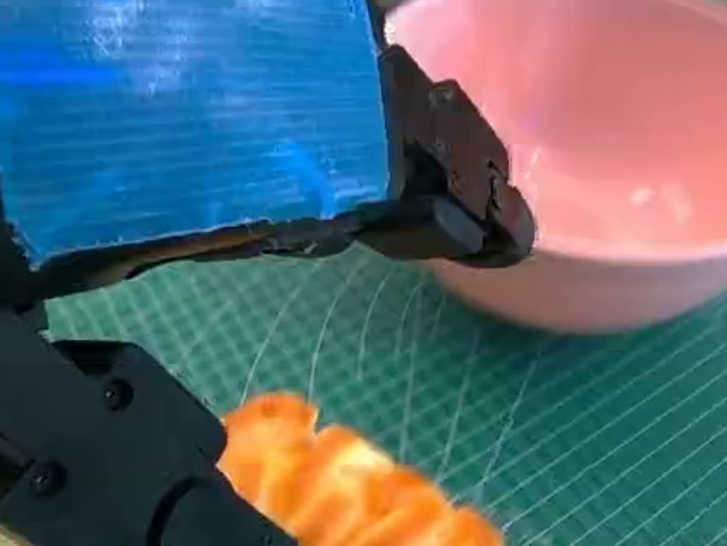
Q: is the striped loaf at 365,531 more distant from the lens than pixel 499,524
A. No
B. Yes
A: A
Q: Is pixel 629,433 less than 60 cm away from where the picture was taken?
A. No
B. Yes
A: B
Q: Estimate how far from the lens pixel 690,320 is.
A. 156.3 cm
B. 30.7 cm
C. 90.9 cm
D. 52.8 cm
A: B
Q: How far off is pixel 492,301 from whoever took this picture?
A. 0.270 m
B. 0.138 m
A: A
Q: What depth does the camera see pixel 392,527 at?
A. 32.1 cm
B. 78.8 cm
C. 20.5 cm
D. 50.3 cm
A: C
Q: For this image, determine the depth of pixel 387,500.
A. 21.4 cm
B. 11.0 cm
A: A
